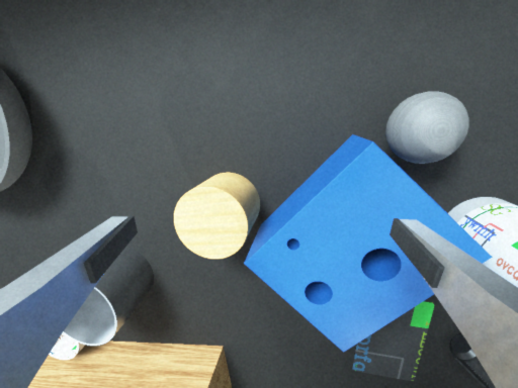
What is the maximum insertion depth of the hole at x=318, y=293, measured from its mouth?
21 millimeters
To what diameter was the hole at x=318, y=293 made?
17 millimeters
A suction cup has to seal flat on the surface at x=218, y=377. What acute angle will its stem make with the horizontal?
0°
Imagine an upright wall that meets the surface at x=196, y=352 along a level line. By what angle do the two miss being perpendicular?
90°
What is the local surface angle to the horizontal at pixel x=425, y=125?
22°
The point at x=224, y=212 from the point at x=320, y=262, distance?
68 millimeters
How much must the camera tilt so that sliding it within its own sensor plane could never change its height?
19°
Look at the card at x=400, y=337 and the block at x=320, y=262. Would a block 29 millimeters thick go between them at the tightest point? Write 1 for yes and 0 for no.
0
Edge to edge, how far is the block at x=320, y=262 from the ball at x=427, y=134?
8 millimeters
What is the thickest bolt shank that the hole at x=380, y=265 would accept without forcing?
21 millimeters
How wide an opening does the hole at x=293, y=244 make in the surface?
8 millimeters
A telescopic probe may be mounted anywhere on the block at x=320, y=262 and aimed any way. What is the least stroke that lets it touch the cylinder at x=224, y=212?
6 millimeters
